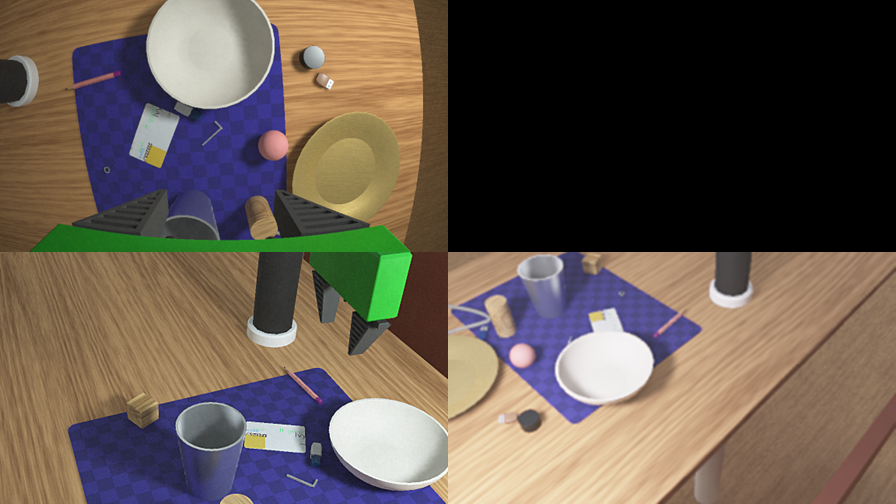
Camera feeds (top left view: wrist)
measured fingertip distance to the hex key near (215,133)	229 mm.
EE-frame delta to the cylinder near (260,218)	Right by 52 mm, down by 110 mm, forward by 163 mm.
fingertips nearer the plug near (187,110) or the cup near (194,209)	The cup.
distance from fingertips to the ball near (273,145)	204 mm.
